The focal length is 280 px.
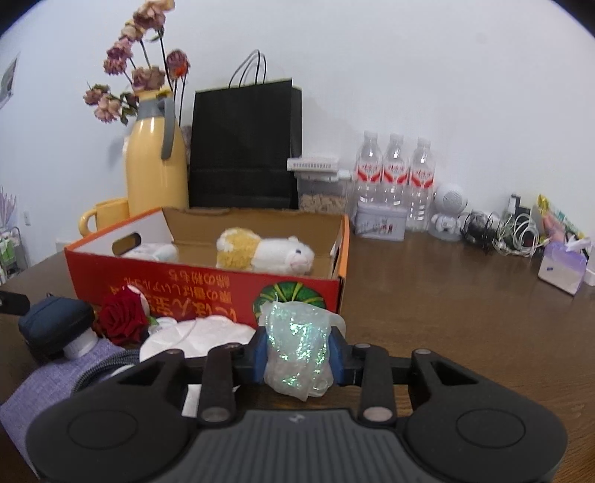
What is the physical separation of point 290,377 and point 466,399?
0.09 m

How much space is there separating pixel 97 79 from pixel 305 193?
96.6 cm

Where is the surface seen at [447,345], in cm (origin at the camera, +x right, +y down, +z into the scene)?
(15.0, 7.7, 24.0)

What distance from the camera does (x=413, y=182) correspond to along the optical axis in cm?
57.1

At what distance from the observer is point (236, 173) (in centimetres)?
59.2

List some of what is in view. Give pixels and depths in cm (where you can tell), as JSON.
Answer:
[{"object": "purple cloth", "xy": [48, 378]}, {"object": "white crumpled bag", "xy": [196, 334], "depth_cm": 18.6}, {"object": "table", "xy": [464, 312], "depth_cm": 29.6}, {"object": "red cardboard box", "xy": [208, 286], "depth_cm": 22.4}, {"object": "cables", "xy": [513, 233]}, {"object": "yellow-and-white plush toy", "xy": [266, 253], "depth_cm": 32.4}]

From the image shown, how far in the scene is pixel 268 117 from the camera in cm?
52.8

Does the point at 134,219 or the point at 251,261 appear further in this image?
the point at 134,219

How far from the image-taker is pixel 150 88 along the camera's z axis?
0.47 m

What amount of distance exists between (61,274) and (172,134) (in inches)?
12.95

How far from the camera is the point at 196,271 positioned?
22.0 centimetres

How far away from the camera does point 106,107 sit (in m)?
0.47

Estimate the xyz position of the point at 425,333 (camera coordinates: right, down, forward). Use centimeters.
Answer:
(13.2, 6.8, 25.9)

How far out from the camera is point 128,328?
0.21 meters

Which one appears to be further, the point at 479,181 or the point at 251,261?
the point at 479,181

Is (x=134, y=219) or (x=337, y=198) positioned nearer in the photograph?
(x=134, y=219)

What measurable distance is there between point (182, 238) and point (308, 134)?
39.7 cm

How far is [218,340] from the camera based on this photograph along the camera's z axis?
18.3cm
